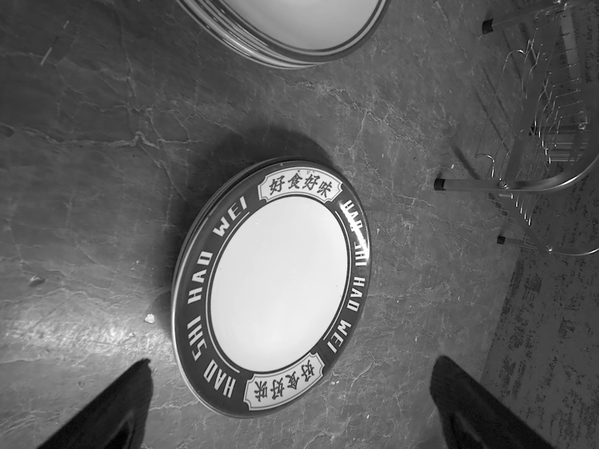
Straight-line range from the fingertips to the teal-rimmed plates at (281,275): 14.7 cm.
